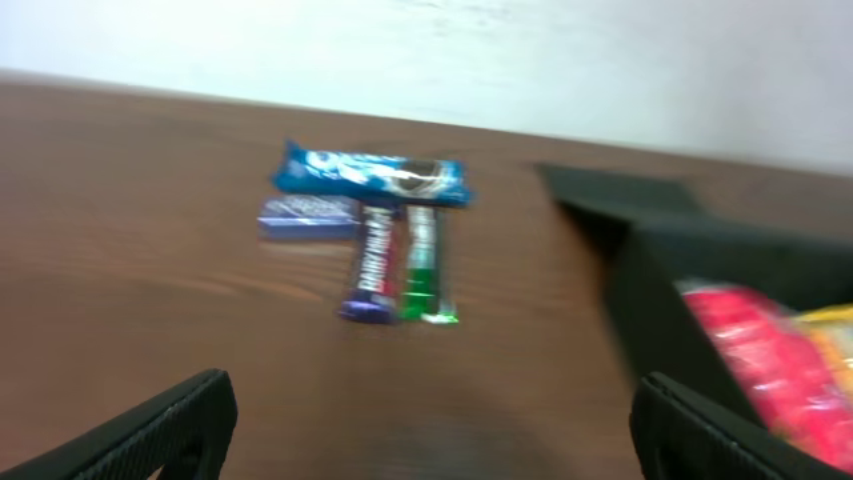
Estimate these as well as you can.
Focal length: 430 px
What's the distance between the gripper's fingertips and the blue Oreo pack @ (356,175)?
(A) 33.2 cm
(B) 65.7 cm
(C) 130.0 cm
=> A
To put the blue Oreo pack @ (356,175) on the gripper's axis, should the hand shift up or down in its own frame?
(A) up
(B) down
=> B
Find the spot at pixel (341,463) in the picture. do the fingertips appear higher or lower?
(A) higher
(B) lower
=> A
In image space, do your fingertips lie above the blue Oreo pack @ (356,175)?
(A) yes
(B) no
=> B
